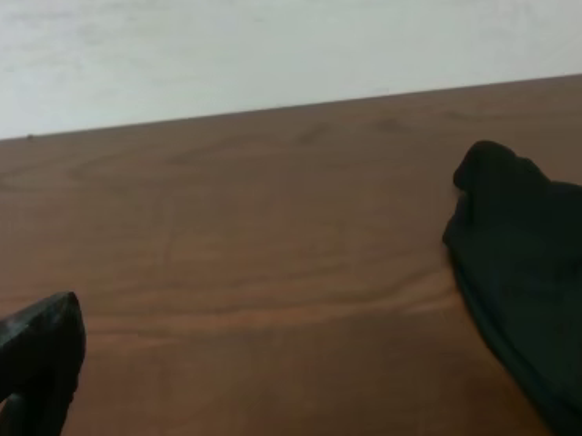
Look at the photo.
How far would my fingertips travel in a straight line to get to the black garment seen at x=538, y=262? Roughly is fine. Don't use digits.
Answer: ten inches
